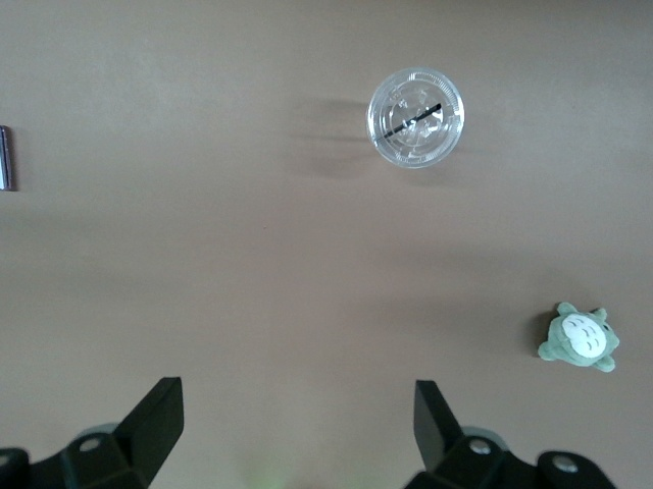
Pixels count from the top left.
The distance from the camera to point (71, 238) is 56.4 cm.
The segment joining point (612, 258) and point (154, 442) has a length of 66.8 cm.
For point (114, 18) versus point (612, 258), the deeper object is point (612, 258).
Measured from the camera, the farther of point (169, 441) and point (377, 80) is point (377, 80).
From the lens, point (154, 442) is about 12.5 cm away.
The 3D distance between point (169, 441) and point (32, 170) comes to 56.6 cm.
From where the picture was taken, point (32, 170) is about 54.1 cm away.
